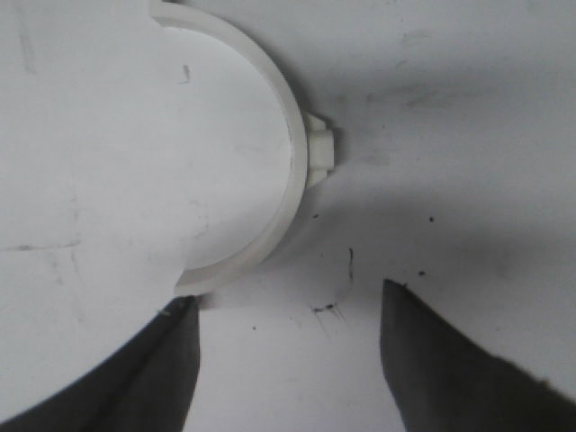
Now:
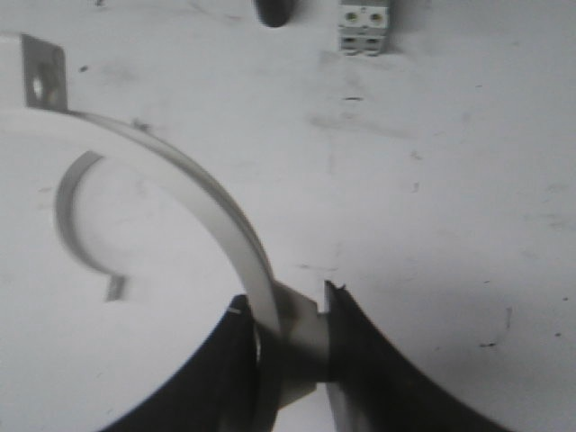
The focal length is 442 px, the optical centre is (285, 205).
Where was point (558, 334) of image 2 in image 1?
[424, 268]
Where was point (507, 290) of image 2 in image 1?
[348, 220]
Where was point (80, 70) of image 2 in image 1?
out of view
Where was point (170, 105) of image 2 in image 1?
out of view
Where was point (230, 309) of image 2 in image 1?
on the gripper
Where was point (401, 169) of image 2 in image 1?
[154, 46]
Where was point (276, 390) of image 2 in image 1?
moved
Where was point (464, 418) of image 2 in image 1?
on the gripper
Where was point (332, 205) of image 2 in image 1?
[47, 133]
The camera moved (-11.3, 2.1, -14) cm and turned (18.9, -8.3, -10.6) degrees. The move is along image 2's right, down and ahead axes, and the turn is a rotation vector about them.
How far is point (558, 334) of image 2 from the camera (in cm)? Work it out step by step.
Match in image 1: (424, 268)
Lens distortion: small
Corrected for the turn = (424, 268) rotated by (-18.9, 8.3, 10.6) degrees = (489, 477)
Parallax in y = 477 - 334 = 143 px
Pixels from centre = 477 - 205 = 272 px
Depth = (focal length · move down - pixels from centre · move ahead) / parallax = (442 · 2.1 - 272 · (-14)) / 143 = (928.2 - (-3808)) / 143 = 4736.2 / 143 = 33.1 cm
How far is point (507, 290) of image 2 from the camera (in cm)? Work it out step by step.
Match in image 1: (348, 220)
Lens distortion: small
Corrected for the turn = (348, 220) rotated by (-18.9, 8.3, 10.6) degrees = (404, 395)
Parallax in y = 395 - 290 = 105 px
Pixels from centre = 395 - 205 = 190 px
Depth = (focal length · move down - pixels from centre · move ahead) / parallax = (442 · 2.1 - 190 · (-14)) / 105 = (928.2 - (-2660)) / 105 = 3588.2 / 105 = 34.2 cm
